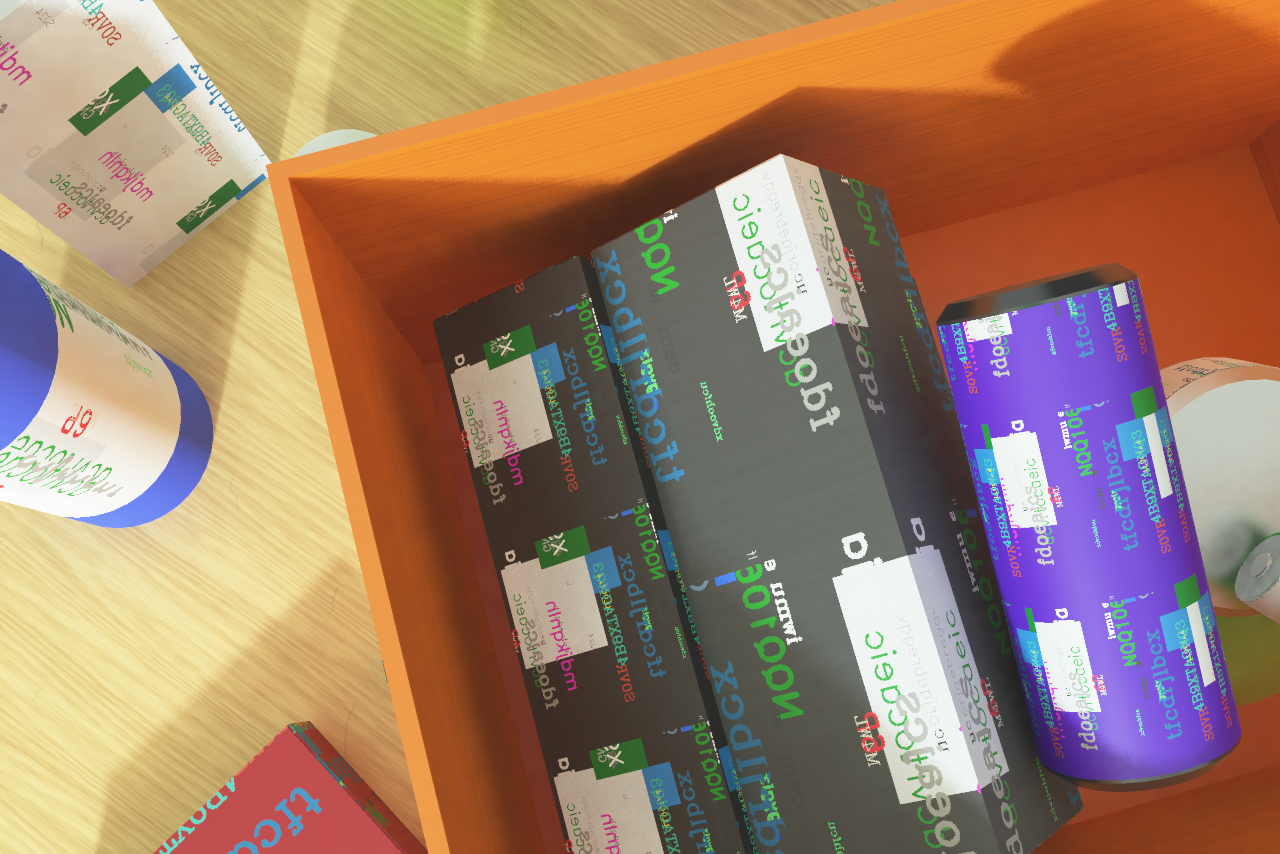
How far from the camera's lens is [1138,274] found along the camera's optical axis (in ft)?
1.858

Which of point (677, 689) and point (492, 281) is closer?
point (677, 689)

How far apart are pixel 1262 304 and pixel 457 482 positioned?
1.147 ft

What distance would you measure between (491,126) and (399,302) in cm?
13.4

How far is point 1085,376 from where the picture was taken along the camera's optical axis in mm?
331

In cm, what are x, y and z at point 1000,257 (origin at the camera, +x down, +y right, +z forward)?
(-7.3, 15.5, 56.8)

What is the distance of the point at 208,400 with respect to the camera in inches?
22.08

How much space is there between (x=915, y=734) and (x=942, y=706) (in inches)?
0.44

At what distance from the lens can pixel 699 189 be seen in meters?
0.442

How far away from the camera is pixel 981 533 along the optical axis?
395 millimetres

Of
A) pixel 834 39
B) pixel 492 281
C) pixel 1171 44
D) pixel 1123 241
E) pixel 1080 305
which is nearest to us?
pixel 1080 305

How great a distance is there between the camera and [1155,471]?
1.102 feet

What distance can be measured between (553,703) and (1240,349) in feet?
1.130

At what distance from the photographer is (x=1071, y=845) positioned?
48.8cm

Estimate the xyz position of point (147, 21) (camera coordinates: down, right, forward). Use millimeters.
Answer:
(-135, -163, 439)

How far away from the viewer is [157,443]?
49.9 centimetres

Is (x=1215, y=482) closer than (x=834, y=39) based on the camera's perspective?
No
